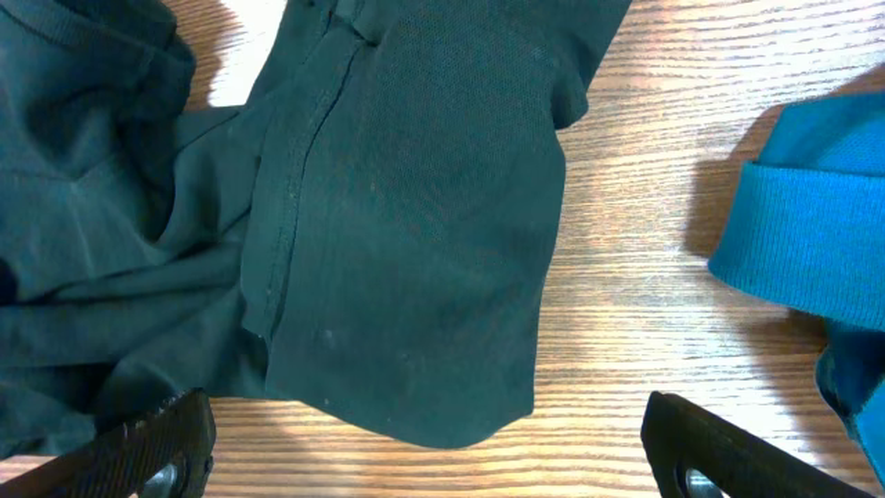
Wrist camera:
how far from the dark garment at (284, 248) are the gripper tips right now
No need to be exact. Around 0.13 m to the dark garment at (284, 248).
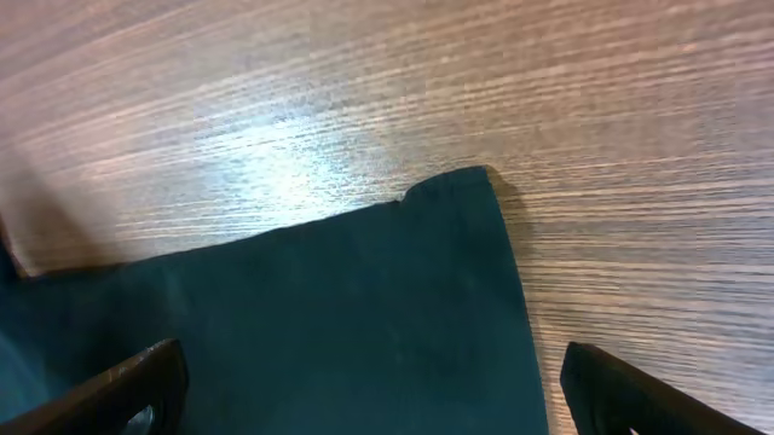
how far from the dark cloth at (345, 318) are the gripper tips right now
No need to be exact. Around 0.09 m to the dark cloth at (345, 318).
